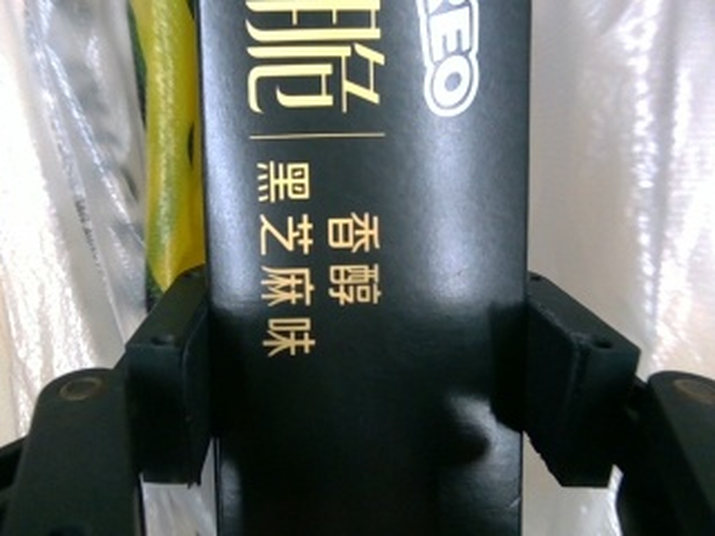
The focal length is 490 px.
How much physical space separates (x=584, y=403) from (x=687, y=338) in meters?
0.10

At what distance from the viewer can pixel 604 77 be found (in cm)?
14.6

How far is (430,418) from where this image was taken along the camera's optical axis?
0.08m

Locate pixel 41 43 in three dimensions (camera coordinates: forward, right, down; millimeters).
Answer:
(131, -91, -65)

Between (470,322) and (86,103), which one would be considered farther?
(86,103)

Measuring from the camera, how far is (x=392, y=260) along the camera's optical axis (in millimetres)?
81

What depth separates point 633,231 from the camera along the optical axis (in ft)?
0.49

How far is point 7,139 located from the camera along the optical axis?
0.434 ft

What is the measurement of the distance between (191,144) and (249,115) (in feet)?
0.05

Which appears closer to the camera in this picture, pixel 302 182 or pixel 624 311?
pixel 302 182

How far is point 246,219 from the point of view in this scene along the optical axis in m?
0.08

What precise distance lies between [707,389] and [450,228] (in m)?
0.04

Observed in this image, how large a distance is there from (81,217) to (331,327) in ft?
0.32

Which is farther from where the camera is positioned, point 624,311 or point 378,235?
point 624,311

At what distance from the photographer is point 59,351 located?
0.453ft

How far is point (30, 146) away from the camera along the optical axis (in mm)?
133

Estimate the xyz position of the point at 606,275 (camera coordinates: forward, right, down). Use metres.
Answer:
(0.150, 0.073, 0.002)
